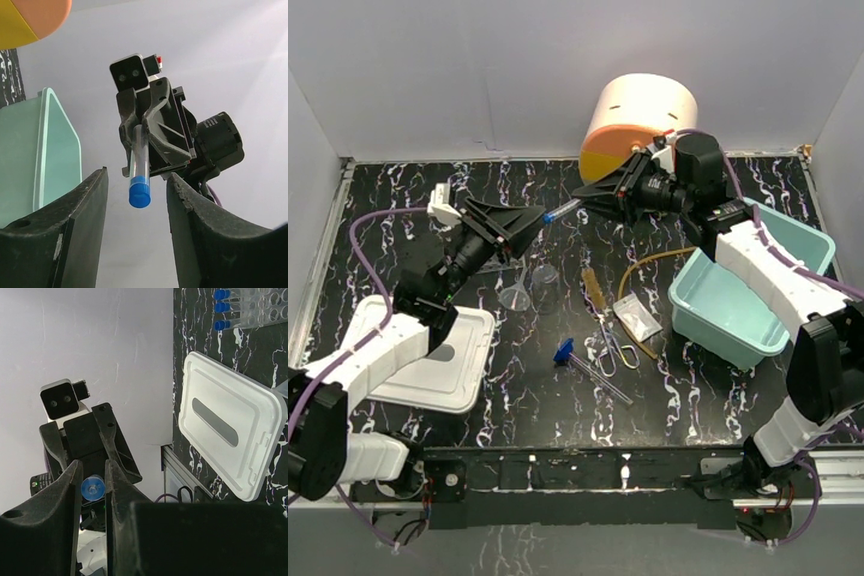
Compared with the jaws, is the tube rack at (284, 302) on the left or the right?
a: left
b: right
b: right
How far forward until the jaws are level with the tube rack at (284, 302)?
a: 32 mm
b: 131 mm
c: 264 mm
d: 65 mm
c: 264 mm
